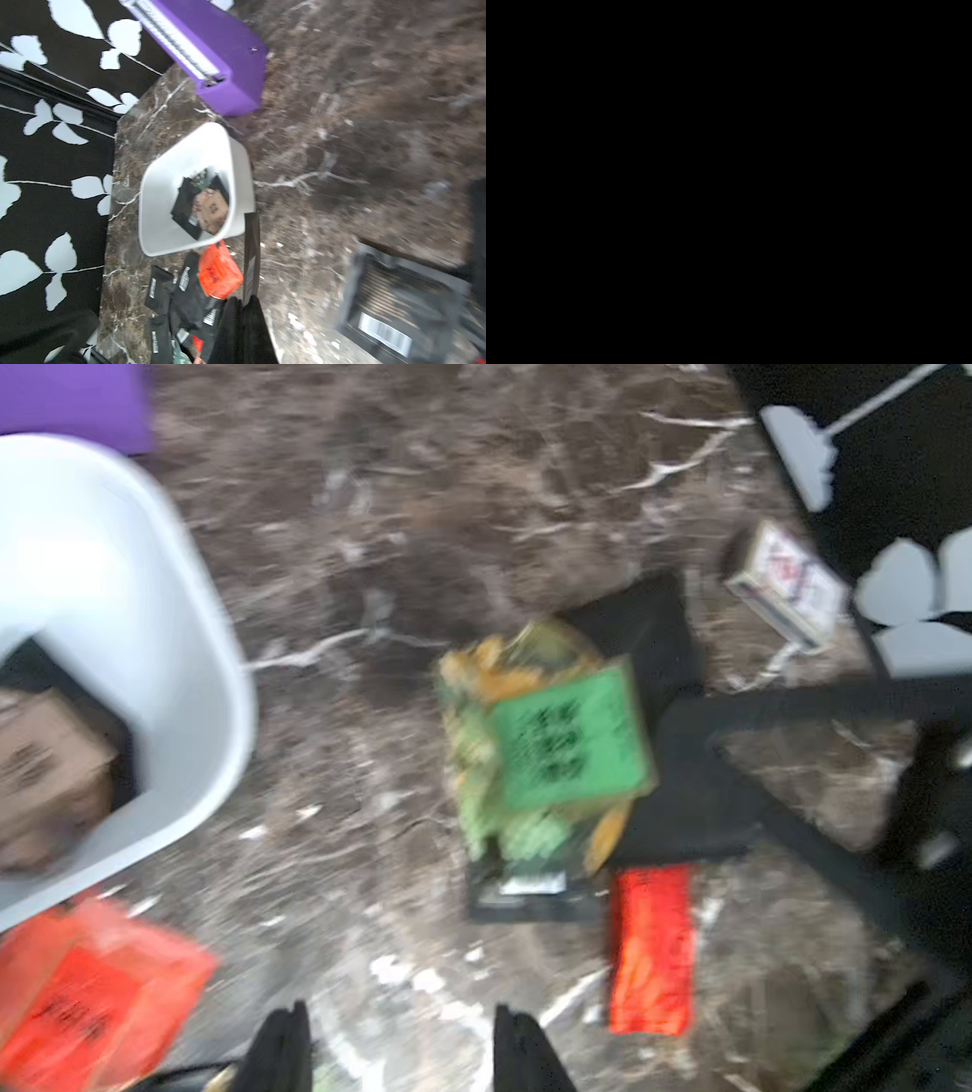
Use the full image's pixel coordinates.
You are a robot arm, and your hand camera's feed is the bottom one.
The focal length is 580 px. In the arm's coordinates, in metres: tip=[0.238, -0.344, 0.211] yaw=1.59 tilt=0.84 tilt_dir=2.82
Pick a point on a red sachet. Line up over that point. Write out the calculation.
Red sachet: pixel (87, 1015)
Going straight down, the gripper lands at: (274, 956)
Gap right in the image ≈ -0.074 m
Gap up in the image ≈ -0.020 m
Image right, in the arm's axes = (cos(yaw), sin(yaw)) = (cos(1.59), sin(1.59)) = (-0.019, 1.000)
Image up, in the arm's axes = (-sin(yaw), cos(yaw)) = (-1.000, -0.019)
Move = gap right × image right + gap up × image up = -0.074 × (-0.019, 1.000) + (-0.020) × (-1.000, -0.019) = (0.021, -0.074) m
Goal = tip + move = (0.238, -0.344) + (0.021, -0.074) = (0.259, -0.418) m
Length of the move = √(0.021² + (-0.074)²) = 0.077 m
Lined up to begin with (within 0.02 m)? 0.077 ≥ 0.02, so no
